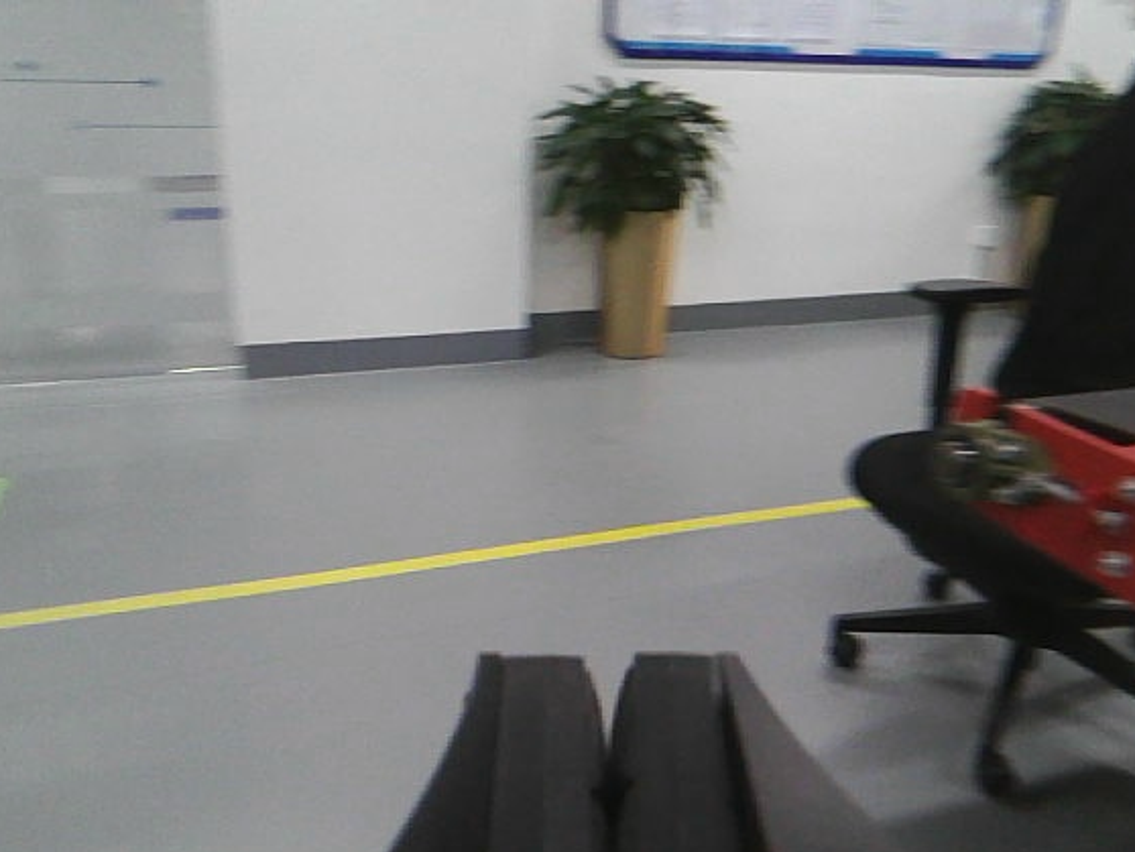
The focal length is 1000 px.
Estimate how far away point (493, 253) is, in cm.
347.9
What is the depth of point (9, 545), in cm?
217.0
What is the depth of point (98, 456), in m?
2.64
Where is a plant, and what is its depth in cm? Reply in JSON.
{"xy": [629, 147], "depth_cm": 335.8}
